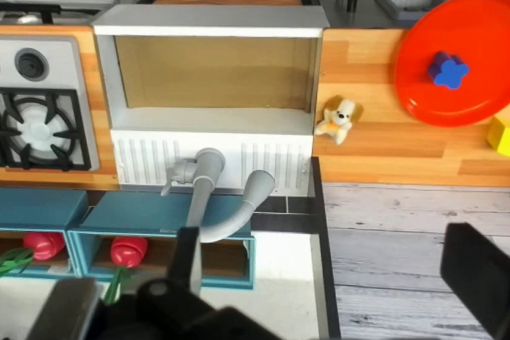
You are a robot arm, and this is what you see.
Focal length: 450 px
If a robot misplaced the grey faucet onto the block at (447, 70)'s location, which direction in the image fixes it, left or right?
left
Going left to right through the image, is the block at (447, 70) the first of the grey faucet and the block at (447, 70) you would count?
no
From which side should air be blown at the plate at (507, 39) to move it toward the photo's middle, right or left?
right
